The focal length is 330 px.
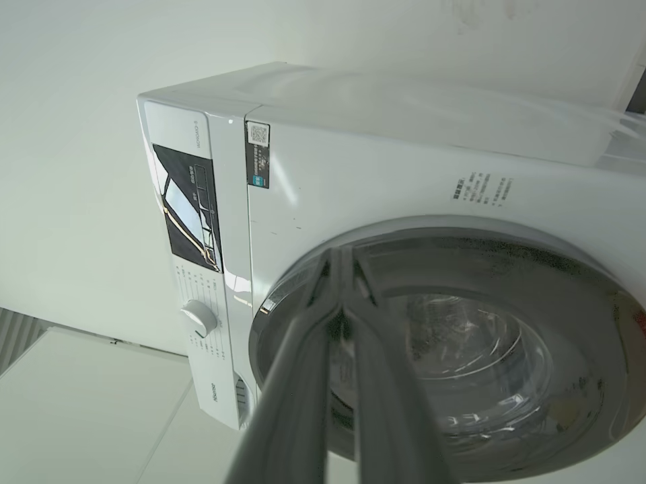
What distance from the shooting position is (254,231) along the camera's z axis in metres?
0.387

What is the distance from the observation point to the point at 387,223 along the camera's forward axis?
0.343m

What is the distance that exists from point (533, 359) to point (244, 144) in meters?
0.463

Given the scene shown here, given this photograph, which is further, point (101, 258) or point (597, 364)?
point (101, 258)

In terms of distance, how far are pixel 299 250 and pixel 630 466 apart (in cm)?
63.8

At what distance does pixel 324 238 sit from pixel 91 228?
118.5cm

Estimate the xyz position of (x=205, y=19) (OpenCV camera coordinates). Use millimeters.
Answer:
(-286, -543, 798)

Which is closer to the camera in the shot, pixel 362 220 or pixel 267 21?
pixel 362 220

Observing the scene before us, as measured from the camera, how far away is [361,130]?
31.5cm

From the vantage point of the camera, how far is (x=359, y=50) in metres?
0.790

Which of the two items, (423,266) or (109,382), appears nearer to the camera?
(423,266)

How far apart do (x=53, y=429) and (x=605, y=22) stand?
2124 mm

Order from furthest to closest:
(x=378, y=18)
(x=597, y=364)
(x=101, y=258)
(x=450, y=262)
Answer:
(x=101, y=258), (x=378, y=18), (x=597, y=364), (x=450, y=262)

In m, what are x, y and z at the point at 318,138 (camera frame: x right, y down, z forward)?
(-0.004, -0.098, 0.312)

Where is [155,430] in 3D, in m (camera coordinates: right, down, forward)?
(-0.650, 0.734, 1.291)

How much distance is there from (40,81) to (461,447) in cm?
137.1

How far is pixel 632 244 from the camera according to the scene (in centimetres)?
30.2

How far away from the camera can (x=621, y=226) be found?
29.7 centimetres

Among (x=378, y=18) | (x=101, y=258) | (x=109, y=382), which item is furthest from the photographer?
(x=109, y=382)

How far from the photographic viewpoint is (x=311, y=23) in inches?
30.48

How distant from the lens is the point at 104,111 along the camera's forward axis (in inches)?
37.57

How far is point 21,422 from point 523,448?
1.715 meters

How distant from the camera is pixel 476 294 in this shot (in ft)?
1.070
